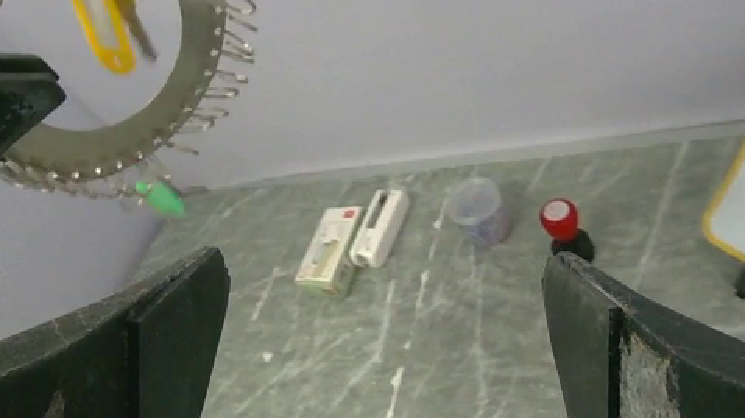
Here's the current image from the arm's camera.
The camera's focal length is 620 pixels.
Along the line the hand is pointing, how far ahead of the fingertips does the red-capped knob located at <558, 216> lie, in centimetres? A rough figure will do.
About 26 cm
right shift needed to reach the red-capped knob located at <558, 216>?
Yes
